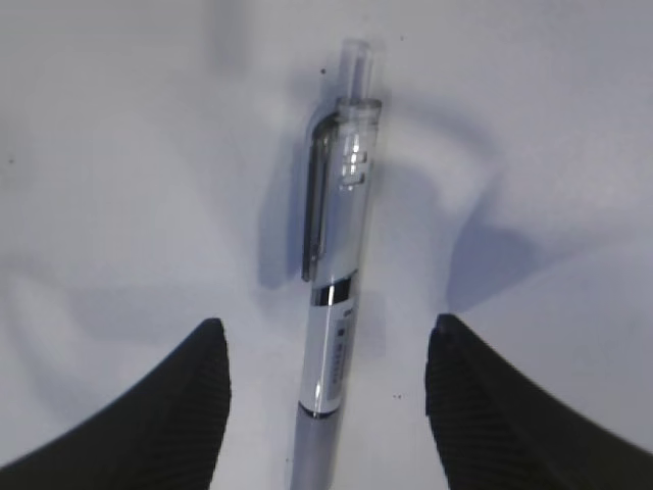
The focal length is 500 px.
[request] Where is the pen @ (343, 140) left-right relative to the gripper fingers, and how far?
[reply] 0.005 m right
[request] fingertips to the pen, forward component along the gripper's pointing direction only?
[reply] 0.012 m
[request] Would the jaws have to travel up or down in the wrist-cam image to be aimed directly at the pen?
[reply] up
